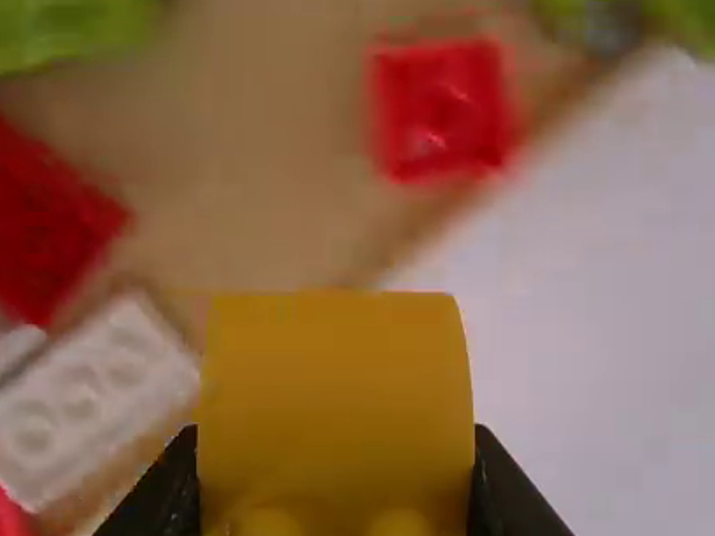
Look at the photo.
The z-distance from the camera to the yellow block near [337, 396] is 81mm.
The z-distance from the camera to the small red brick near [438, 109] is 163mm.
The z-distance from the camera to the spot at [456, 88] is 162mm.
